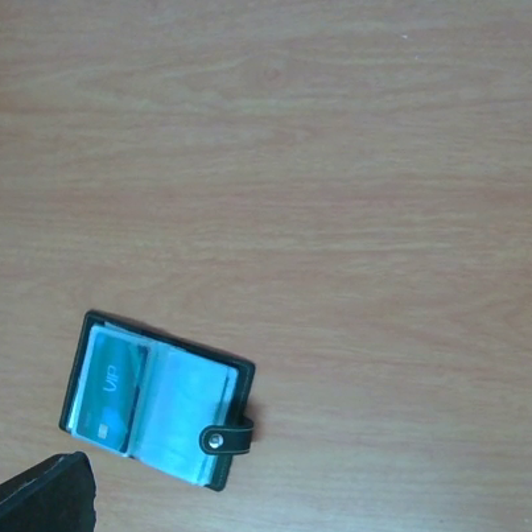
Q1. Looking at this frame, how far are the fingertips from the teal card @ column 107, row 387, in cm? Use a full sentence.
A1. The gap from the gripper tips to the teal card @ column 107, row 387 is around 37.1 centimetres.

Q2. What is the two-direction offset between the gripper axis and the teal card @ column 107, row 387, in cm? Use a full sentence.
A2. The alignment correction needed for the teal card @ column 107, row 387 in the end effector's frame is 18.1 centimetres to the left and 17.6 centimetres down.

